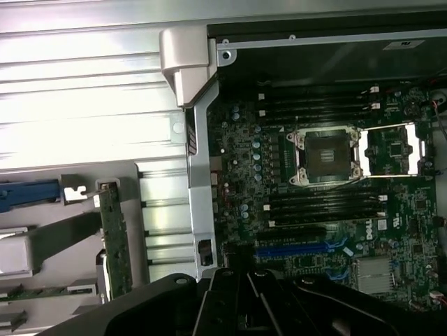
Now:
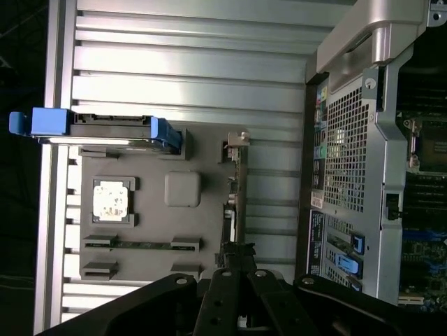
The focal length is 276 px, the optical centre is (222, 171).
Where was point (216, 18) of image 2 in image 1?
[90, 56]
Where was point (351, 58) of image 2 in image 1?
hidden
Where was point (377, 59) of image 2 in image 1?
[179, 103]
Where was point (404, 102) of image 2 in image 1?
[285, 116]
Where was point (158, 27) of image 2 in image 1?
[34, 73]
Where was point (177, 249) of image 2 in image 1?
[75, 293]
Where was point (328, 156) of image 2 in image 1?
hidden
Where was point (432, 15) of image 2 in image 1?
[222, 54]
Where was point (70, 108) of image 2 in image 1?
out of view
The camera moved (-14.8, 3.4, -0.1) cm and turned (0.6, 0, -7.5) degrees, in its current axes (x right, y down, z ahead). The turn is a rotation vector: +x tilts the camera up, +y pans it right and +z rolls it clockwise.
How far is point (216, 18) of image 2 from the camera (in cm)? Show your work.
Match in image 1: (90, 56)
Lens distortion: small
Corrected for the turn = (90, 56) rotated by (-0.6, 0, 7.5) degrees = (106, 43)
Disparity in x = 106 - 216 = -110 px
Pixels from centre = 106 - 222 = -116 px
Depth = (focal length * move right - pixels from centre * move ahead) / disparity = (276 * (-14.8) - (-116) * (-0.1)) / (-110) = (-4084.8 - 11.6) / (-110) = -4096.4 / (-110) = 37.2 cm
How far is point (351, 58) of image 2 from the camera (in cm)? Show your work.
Match in image 1: hidden, so can't triangulate
Depth ≈ 29.7 cm
